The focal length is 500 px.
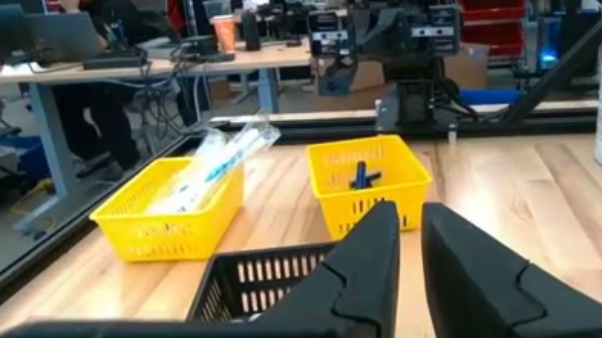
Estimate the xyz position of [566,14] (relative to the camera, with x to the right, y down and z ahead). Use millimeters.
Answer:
(2023, -1182, 3500)

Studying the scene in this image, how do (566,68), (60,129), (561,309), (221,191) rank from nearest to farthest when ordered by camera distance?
1. (561,309)
2. (221,191)
3. (566,68)
4. (60,129)

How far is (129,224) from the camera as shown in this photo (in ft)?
1.556

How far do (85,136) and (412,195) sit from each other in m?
3.046

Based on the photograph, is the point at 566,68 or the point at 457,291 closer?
the point at 457,291

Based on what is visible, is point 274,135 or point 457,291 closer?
point 457,291

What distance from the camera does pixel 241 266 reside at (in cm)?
39.0

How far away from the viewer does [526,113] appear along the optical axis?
0.708 m

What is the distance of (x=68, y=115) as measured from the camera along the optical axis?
306.5cm

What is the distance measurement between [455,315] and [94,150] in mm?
3407

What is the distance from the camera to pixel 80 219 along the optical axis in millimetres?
578

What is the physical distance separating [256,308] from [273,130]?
0.797 feet

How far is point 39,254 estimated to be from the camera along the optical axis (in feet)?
1.686

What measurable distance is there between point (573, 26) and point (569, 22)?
0.050m

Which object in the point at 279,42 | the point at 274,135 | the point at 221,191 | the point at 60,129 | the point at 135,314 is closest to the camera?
the point at 135,314

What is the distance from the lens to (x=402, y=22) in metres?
0.545

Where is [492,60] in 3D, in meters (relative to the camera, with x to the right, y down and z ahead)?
(1.733, -0.983, 4.262)

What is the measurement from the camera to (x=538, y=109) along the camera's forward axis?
2.481ft

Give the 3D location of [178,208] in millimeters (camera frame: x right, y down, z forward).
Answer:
(-117, 38, 507)

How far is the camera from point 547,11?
3.819 meters

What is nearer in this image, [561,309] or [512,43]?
[561,309]

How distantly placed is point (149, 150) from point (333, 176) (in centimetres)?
299.2

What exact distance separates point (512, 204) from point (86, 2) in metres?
2.675
